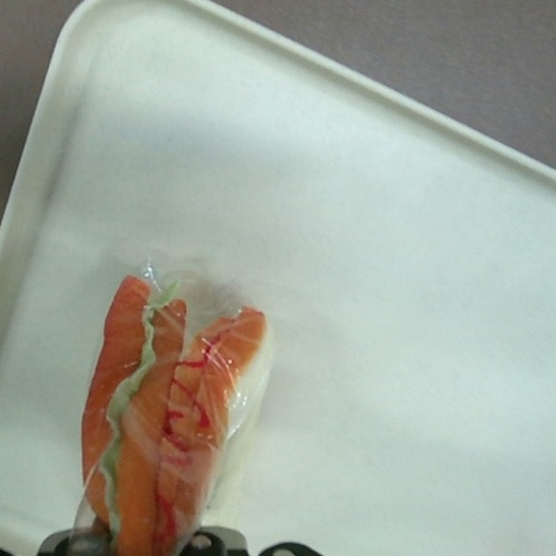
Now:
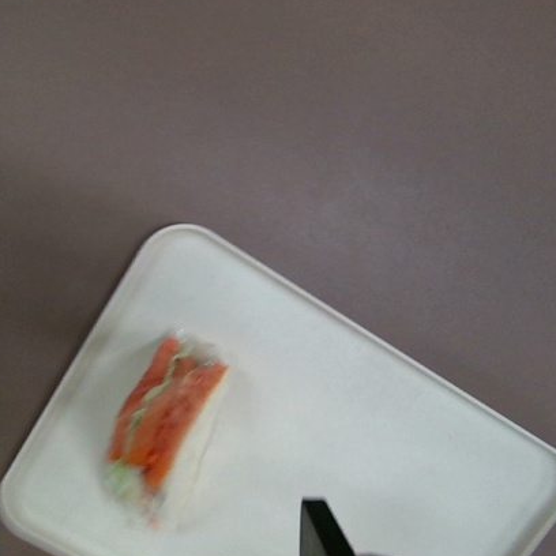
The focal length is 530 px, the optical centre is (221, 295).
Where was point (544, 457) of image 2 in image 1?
out of view
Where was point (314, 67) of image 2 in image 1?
out of view
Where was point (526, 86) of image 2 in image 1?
out of view
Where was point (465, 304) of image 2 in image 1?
out of view
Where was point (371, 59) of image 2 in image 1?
out of view
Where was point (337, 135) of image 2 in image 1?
out of view
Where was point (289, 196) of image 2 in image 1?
out of view
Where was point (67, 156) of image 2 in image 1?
out of view
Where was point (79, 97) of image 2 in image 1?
out of view
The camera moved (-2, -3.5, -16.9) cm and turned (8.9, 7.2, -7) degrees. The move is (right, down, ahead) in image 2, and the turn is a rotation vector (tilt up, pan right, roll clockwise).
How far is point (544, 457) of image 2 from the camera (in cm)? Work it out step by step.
In image 1: out of view, so can't triangulate
Depth ≈ 40.6 cm
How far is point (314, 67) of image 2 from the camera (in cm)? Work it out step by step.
In image 1: out of view, so can't triangulate
Depth ≈ 35.7 cm
